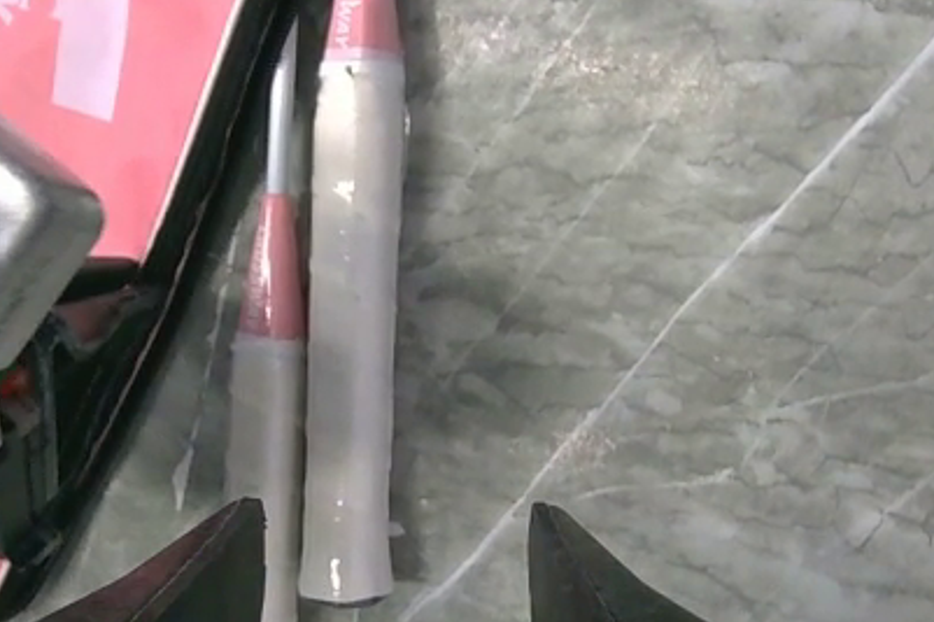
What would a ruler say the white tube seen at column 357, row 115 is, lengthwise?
16cm.
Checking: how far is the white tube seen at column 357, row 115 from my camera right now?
26cm.
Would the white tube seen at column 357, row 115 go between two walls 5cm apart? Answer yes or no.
Yes.
